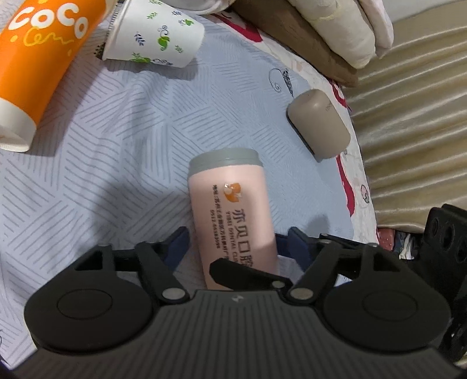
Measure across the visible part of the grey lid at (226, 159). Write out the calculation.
Actual size ≈ 5.2 cm
Endpoints: (189, 165), (258, 155)
Size in pixels = √((258 - 189)² + (165 - 155)²) = 70 px
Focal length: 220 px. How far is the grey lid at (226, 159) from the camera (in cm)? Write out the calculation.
Distance = focal length · actual size / size in pixels = 220 · 5.2 / 70 = 16.3 cm
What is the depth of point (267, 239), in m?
0.15
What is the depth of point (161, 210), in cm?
16.2
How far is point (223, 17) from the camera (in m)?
0.34
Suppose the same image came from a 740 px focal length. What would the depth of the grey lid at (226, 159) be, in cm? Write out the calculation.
Distance = focal length · actual size / size in pixels = 740 · 5.2 / 70 = 55.0 cm
